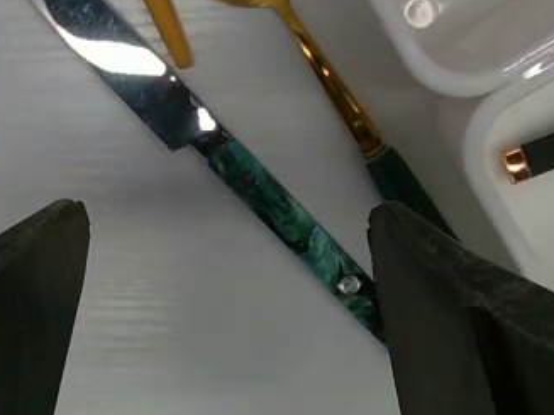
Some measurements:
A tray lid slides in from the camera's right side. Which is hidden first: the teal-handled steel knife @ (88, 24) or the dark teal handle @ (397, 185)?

the dark teal handle

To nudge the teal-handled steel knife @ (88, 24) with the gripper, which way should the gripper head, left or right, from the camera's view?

left

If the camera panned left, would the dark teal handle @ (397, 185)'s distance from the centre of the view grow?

yes

